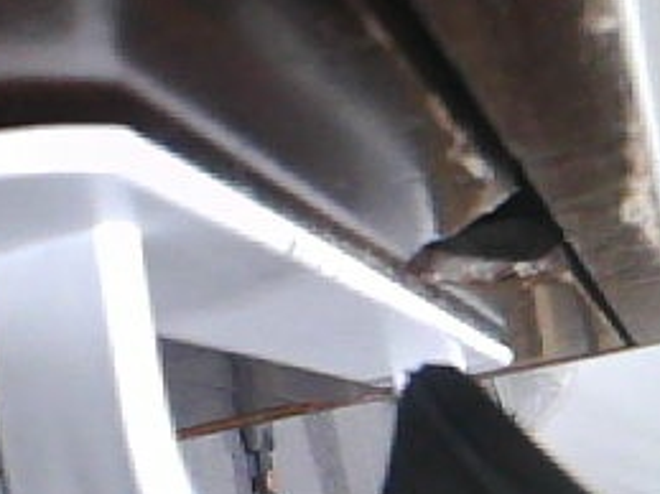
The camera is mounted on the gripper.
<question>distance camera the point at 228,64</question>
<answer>9 centimetres</answer>
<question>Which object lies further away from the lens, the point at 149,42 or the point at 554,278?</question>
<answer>the point at 554,278</answer>
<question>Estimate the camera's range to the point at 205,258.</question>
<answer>12 centimetres</answer>
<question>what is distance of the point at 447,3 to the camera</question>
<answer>8 centimetres</answer>
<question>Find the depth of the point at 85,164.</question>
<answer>9 centimetres</answer>
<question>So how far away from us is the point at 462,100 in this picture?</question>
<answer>11 centimetres</answer>
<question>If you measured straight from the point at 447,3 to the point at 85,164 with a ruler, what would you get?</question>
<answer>3 centimetres</answer>
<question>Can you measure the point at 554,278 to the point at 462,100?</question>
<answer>11 centimetres</answer>
